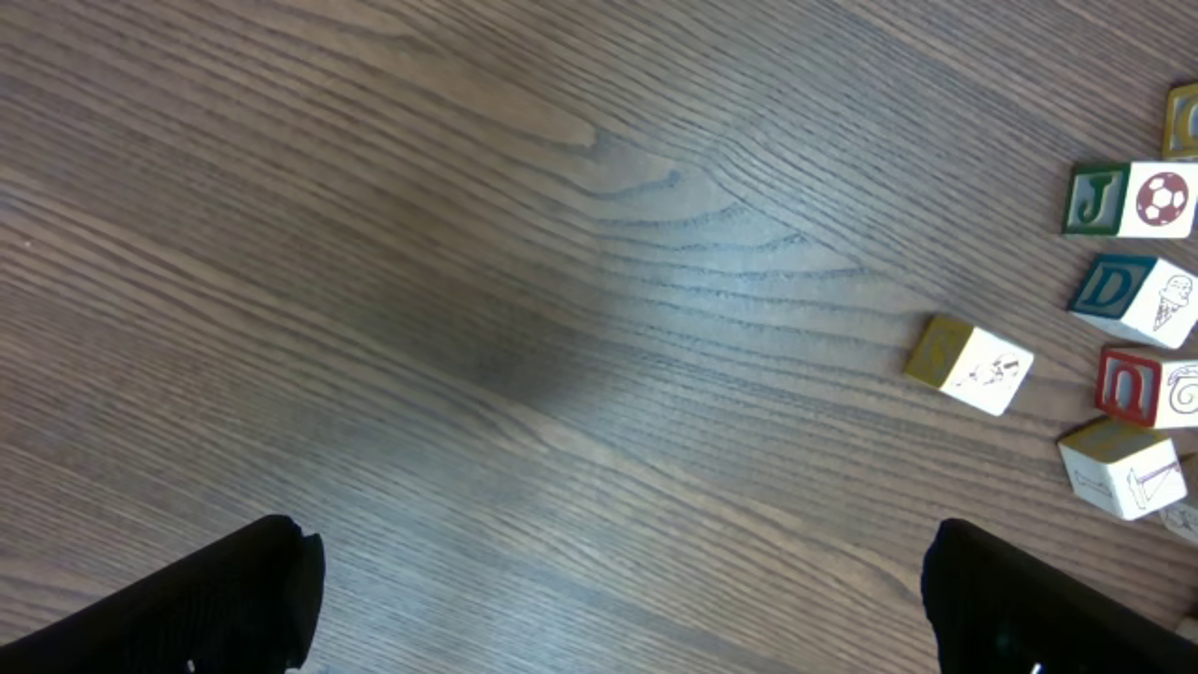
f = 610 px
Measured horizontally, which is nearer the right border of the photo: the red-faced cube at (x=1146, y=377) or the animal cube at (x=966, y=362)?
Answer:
The red-faced cube.
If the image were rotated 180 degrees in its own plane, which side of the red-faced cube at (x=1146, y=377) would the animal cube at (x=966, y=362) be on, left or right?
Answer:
Right.
